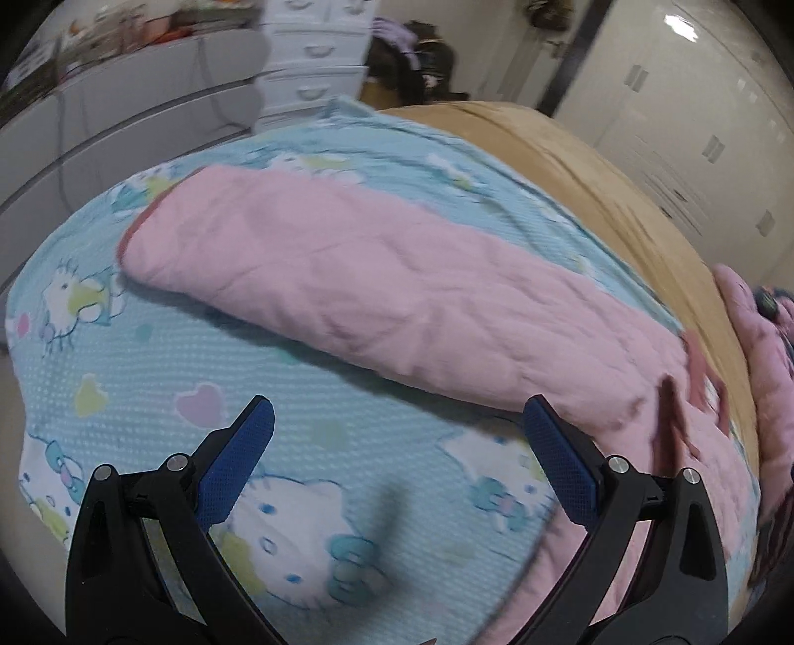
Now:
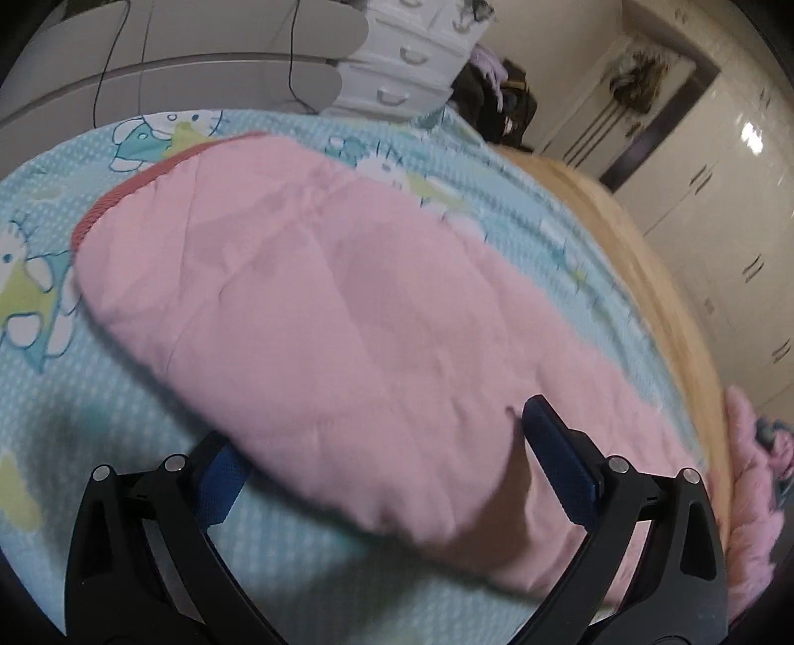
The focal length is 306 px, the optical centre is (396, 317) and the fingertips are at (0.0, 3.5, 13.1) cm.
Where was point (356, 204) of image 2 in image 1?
[260, 188]
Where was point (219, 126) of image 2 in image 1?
[176, 171]
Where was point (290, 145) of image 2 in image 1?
[220, 168]
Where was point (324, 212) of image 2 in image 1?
[243, 197]
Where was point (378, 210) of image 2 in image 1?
[272, 187]
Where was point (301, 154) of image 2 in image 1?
[227, 171]
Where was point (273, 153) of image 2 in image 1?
[211, 176]
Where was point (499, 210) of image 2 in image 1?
[383, 158]
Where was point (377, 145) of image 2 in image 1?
[279, 147]
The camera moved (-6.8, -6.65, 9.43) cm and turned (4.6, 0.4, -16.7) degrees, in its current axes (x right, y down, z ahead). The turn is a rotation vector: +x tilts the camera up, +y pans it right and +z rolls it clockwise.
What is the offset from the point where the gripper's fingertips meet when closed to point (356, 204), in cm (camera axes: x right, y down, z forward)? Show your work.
Same point in image 1: (260, 188)
Lens distortion: too large to triangulate
Depth by eye ~ 15.4 cm
Right of the camera ~ -2.1 cm
Down from the camera ~ -6.0 cm
Offset = (right, down, depth) - fingertips = (-2.1, -6.0, 15.4) - (0.0, 3.5, 13.1) = (-2.1, -9.5, 2.3) cm
Would closing now pinch that exact spot? no
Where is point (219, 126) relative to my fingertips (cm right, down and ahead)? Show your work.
Same point in image 1: (176, 171)
Lens distortion: too large to triangulate
Depth by eye ~ 17.8 cm
Right of the camera ~ -14.1 cm
Down from the camera ~ -15.2 cm
Offset = (right, down, depth) - fingertips = (-14.1, -15.2, 17.8) - (0.0, 3.5, 13.1) = (-14.1, -18.7, 4.7) cm
Would closing now pinch that exact spot? no
